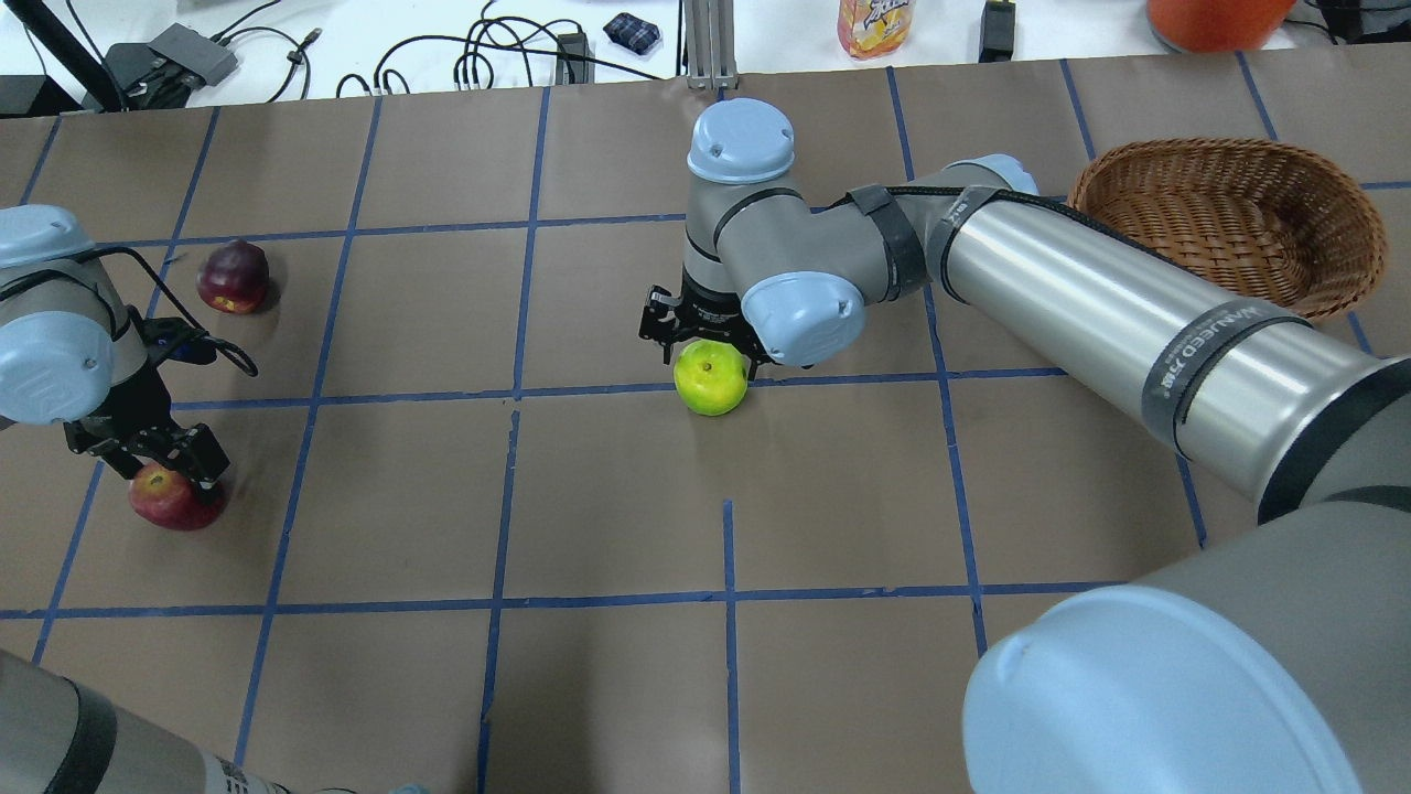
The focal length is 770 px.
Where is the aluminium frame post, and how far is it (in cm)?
(710, 41), 99.5 cm
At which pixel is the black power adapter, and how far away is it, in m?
(998, 19), 1.180 m
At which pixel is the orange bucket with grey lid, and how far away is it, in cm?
(1207, 27), 109.5 cm
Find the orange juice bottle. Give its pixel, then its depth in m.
(868, 29), 1.146 m
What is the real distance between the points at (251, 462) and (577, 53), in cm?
74.8
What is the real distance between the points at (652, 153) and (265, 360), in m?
0.550
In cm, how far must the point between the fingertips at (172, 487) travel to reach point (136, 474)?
4.3
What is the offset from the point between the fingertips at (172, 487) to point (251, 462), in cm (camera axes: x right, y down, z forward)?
5.5, -2.3, 5.1
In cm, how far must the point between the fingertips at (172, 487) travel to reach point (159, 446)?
8.7
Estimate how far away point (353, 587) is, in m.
0.808
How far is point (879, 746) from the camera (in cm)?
71.9
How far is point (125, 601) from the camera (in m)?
0.822
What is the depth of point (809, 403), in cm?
86.7
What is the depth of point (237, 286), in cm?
90.8
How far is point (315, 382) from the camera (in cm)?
91.2
